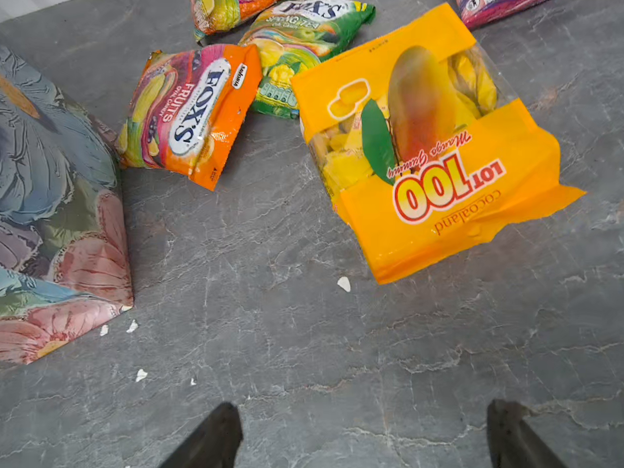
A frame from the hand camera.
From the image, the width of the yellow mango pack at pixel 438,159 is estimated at 129 mm.
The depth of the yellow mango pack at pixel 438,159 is 209 mm.
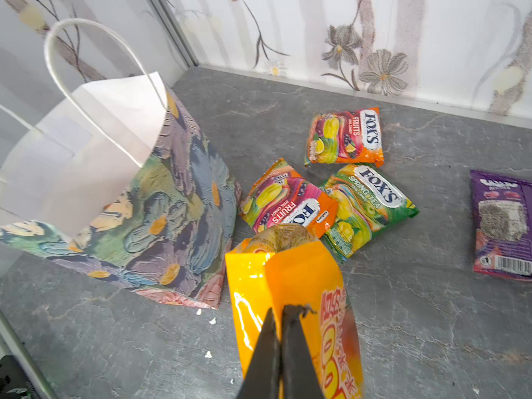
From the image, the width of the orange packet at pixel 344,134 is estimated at 131 mm.
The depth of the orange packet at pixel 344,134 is 469 mm.
